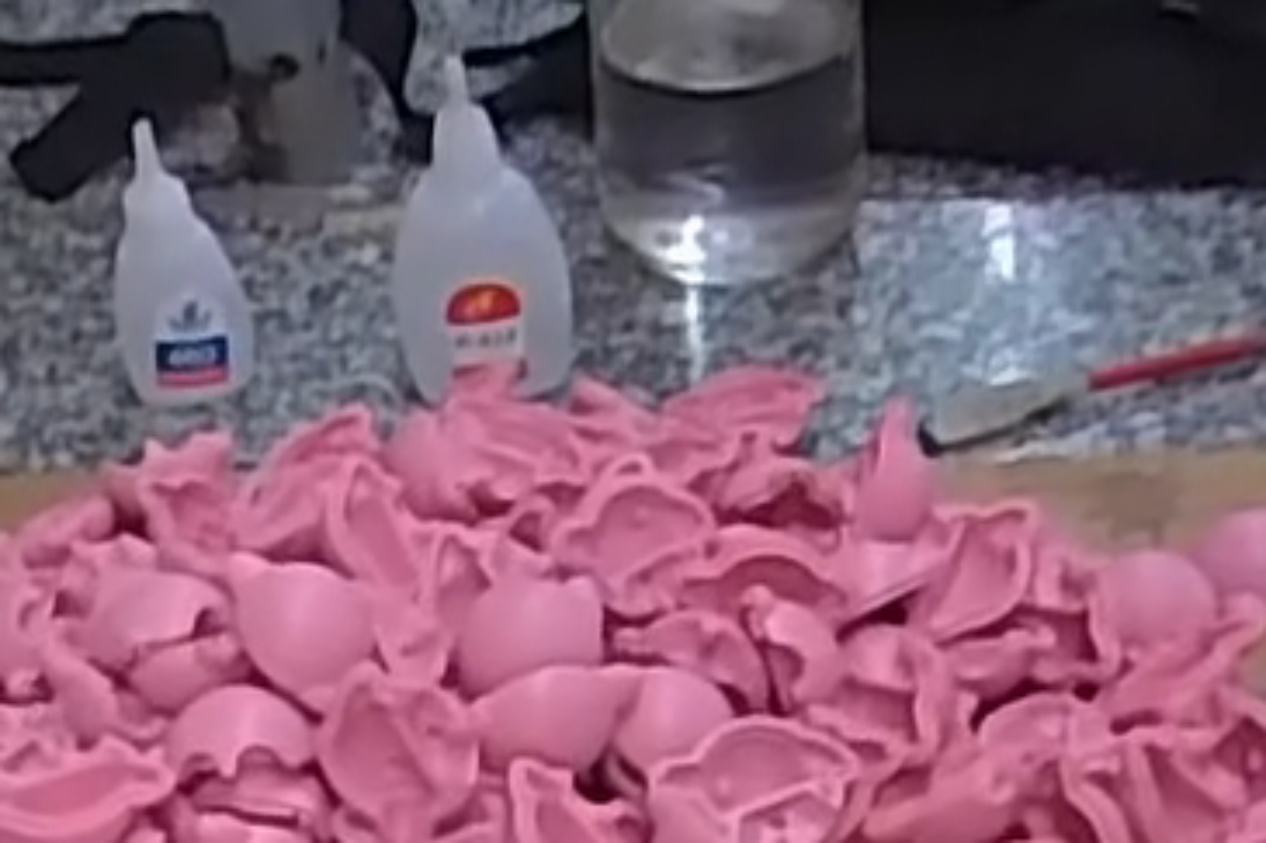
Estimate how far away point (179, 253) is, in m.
0.608
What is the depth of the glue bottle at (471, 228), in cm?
59.9
